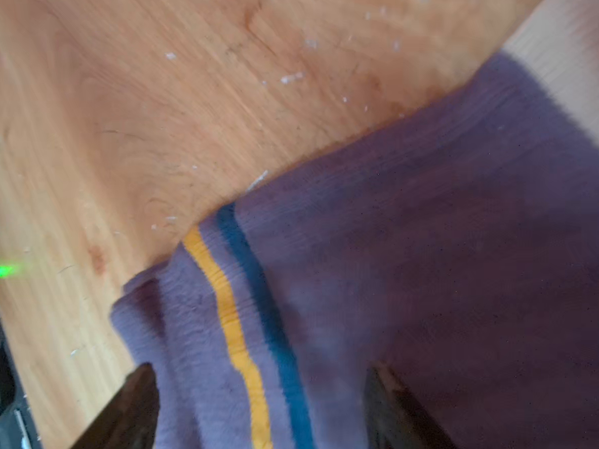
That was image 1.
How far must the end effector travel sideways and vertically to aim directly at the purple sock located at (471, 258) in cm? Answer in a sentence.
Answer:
Translate 5.8 centimeters right and 2.9 centimeters up.
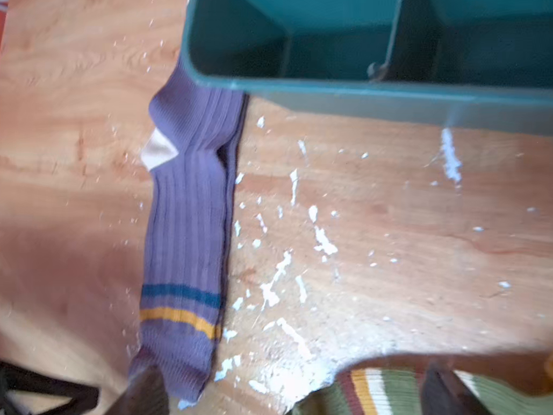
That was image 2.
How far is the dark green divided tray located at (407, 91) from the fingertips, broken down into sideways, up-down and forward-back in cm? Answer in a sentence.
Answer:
4.1 centimeters right, 5.4 centimeters up and 6.6 centimeters forward to get there.
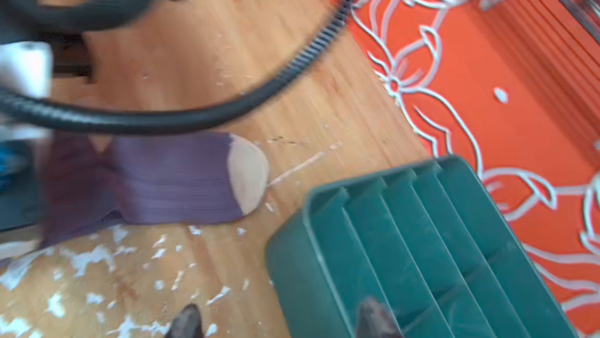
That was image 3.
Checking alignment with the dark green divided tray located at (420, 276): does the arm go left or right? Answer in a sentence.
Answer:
It's right for the dark green divided tray located at (420, 276).
